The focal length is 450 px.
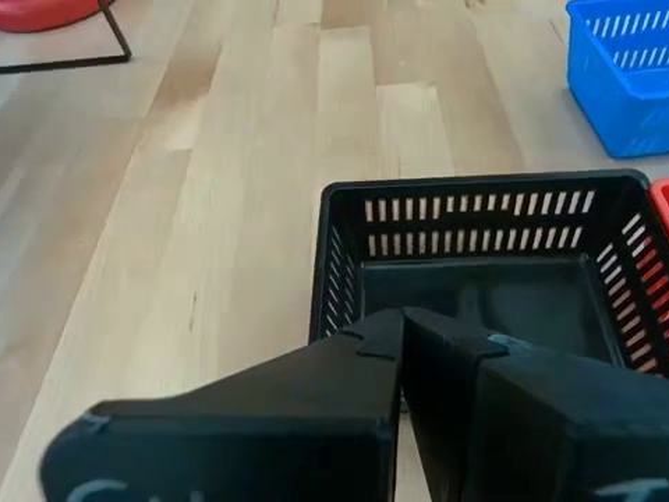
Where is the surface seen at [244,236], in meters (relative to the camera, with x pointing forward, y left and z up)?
(0.304, 0.059, 0.010)

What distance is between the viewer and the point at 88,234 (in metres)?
0.321

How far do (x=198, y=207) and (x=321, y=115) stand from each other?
13.1 cm

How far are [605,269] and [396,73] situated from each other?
0.258 metres

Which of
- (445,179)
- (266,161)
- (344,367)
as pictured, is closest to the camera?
(344,367)

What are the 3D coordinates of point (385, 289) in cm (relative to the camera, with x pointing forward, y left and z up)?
(26.1, -3.0, -2.2)

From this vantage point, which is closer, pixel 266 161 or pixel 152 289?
pixel 152 289

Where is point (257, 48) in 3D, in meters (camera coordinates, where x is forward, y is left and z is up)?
(0.462, 0.078, 0.205)

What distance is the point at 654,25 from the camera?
343mm

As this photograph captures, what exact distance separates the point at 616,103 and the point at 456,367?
11.07 inches

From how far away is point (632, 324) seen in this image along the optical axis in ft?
0.697

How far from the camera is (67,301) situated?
28.4cm

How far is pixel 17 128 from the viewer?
41.8 centimetres

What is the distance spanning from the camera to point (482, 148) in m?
0.332

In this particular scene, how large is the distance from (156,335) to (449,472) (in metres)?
0.224

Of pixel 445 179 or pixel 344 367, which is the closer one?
pixel 344 367

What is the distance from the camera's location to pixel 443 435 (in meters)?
0.073

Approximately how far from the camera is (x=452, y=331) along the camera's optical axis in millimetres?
76

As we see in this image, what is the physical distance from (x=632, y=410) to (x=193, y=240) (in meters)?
0.292

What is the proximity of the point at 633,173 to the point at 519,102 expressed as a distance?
17.3 cm

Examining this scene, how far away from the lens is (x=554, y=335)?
0.230m

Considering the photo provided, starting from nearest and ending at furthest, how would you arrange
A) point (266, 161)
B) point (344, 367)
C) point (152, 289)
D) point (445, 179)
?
1. point (344, 367)
2. point (445, 179)
3. point (152, 289)
4. point (266, 161)

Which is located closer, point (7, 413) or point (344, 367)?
point (344, 367)
